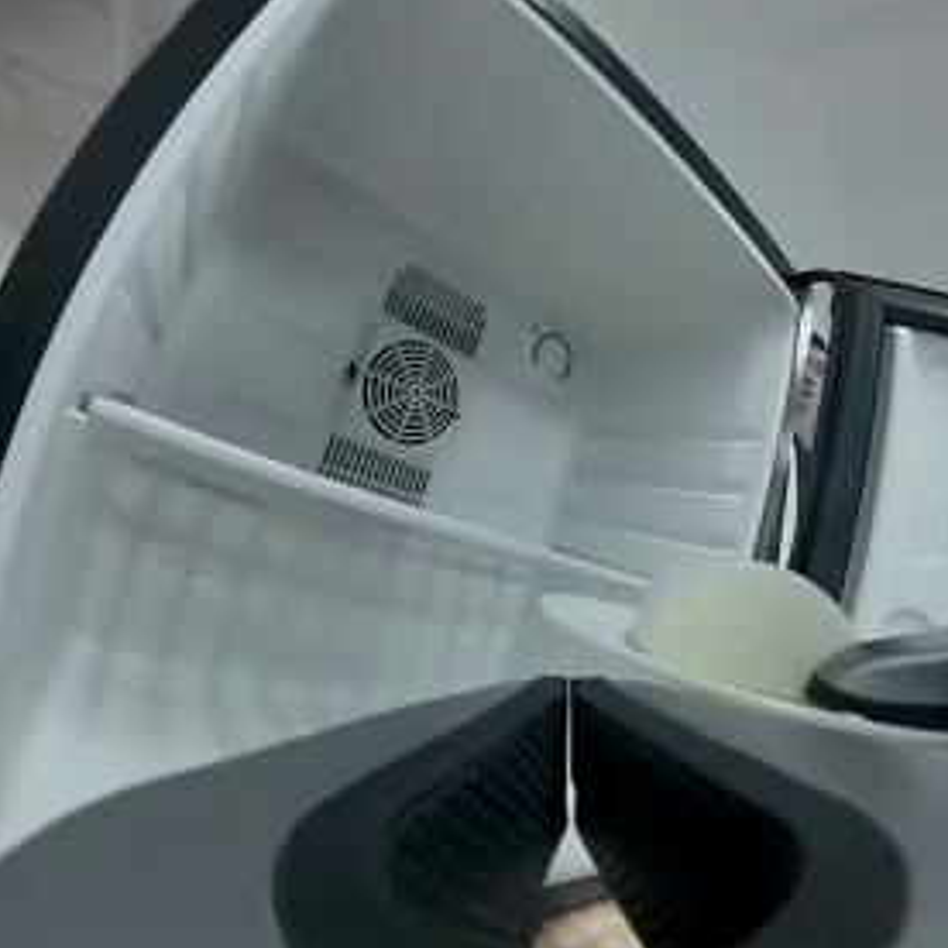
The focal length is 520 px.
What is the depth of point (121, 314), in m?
0.145
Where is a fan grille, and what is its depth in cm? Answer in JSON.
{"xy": [410, 386], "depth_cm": 39.4}
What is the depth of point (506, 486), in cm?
45.4
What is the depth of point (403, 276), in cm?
38.9
